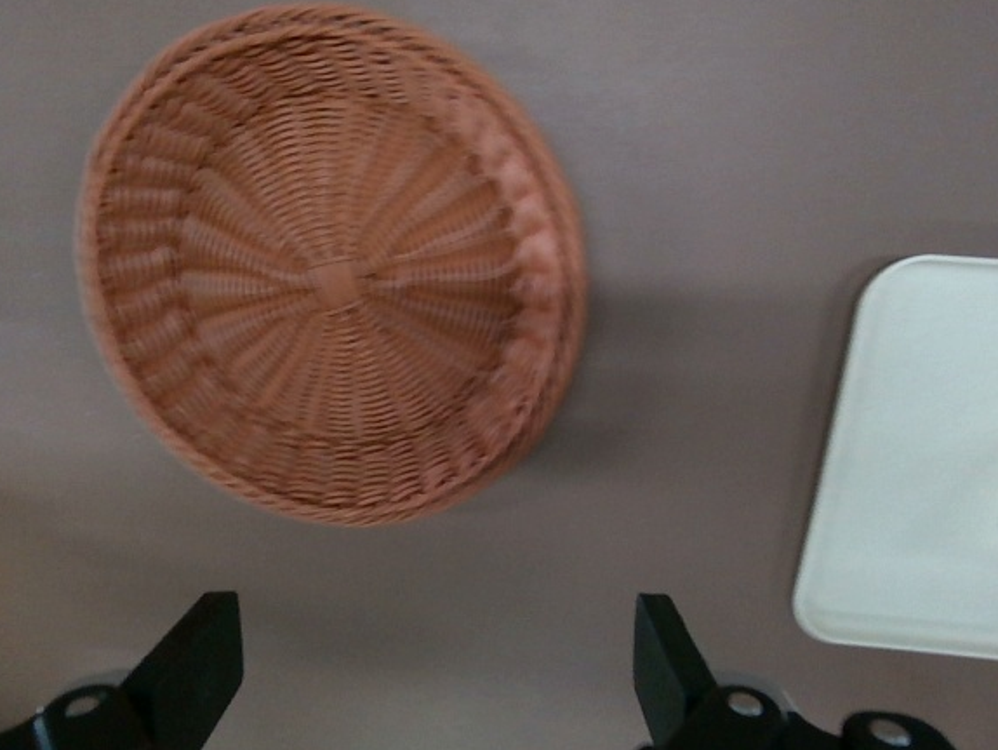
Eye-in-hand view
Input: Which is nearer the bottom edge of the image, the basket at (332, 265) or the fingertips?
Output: The fingertips are nearer the bottom of the image than the basket at (332, 265).
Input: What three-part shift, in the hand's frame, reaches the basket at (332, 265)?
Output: Should be 8.5 cm left, 8.4 cm up and 26.9 cm forward.
